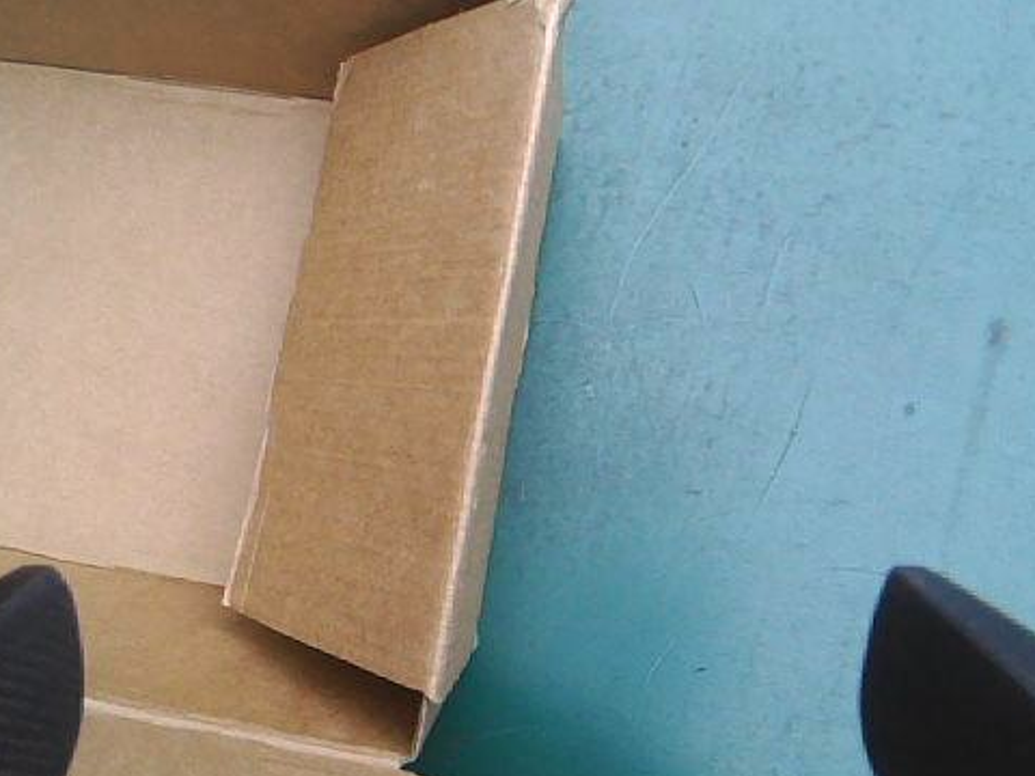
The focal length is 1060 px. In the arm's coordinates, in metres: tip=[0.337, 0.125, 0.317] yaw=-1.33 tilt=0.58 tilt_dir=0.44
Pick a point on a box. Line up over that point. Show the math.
Box: pixel (160, 190)
Going straight down, the gripper lands at: (547, 602)
Error right in the image ≈ -0.142 m
Error up in the image ≈ 0.145 m
Image right, in the arm's axes = (cos(yaw), sin(yaw)) = (cos(-1.33), sin(-1.33)) = (0.238, -0.971)
Image up, in the arm's axes = (-sin(yaw), cos(yaw)) = (0.971, 0.238)
Move = error right * image right + error up * image up = -0.142 * (0.238, -0.971) + 0.145 * (0.971, 0.238) = (0.107, 0.172) m
New position = tip + move = (0.337, 0.125) + (0.107, 0.172) = (0.444, 0.297) m
Distance to move = sqrt(0.107^2 + 0.172^2) = 0.203 m
Lined up to begin with (within 0.02 m)? 0.203 >= 0.02, so no
